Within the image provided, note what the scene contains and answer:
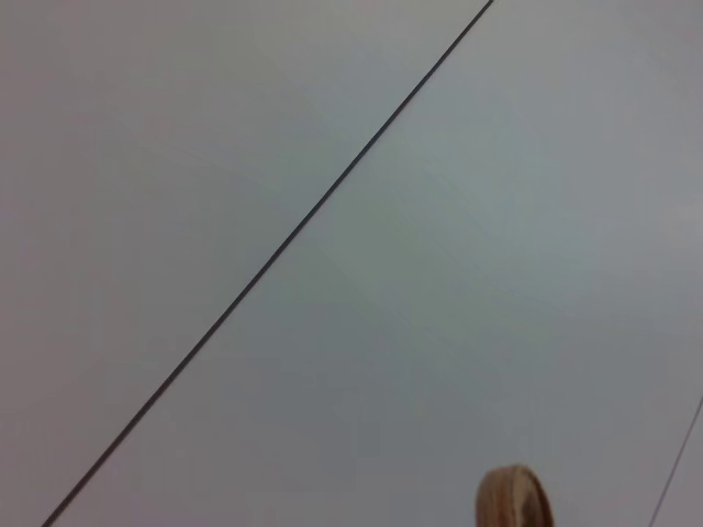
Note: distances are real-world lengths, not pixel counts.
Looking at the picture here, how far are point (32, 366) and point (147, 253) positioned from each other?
0.075 m

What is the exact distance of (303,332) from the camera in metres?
0.385

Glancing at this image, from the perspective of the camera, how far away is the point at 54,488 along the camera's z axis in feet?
1.005

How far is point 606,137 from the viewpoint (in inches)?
22.24

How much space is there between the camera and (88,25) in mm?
341

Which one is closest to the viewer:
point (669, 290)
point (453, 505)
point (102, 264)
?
point (102, 264)

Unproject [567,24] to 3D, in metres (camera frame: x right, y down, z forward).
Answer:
(0.183, -0.199, 0.554)

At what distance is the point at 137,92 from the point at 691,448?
536mm

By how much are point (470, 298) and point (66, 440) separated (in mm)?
269

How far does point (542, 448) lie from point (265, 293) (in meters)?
0.255

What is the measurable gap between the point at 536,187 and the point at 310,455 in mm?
270

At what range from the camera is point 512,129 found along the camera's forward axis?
19.79 inches

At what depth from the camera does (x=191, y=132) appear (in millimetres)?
363

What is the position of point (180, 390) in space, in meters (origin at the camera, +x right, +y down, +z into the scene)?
(-0.083, 0.063, 0.342)

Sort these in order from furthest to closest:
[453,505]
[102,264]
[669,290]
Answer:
[669,290] → [453,505] → [102,264]

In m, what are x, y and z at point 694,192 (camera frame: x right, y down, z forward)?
(0.330, -0.070, 0.637)

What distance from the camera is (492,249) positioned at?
47.9 centimetres

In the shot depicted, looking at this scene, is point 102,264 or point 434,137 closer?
point 102,264

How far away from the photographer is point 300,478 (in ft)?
1.226

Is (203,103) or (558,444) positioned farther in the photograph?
(558,444)

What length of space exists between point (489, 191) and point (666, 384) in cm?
25.4

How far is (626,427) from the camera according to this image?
1.800 feet
